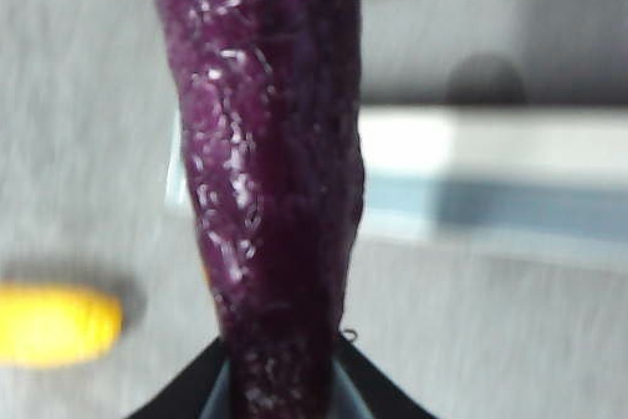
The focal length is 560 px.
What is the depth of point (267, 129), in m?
0.090
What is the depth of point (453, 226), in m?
0.212
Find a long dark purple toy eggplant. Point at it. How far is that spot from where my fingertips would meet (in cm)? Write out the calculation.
Where the fingertips would meet: pixel (283, 347), depth ≈ 13.4 cm
Long dark purple toy eggplant: pixel (261, 16), depth ≈ 8.4 cm
Forward = object depth - fingertip depth = 8.4 - 13.4 = -5.0 cm
Right of the fingertips ≈ -0.3 cm
Down from the fingertips ≈ -5.9 cm
Straight-line distance = √(forward² + right² + down²) = √((-5.0)² + (-0.3)² + (-5.9)²) = 7.7 cm
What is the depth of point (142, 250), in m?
0.324
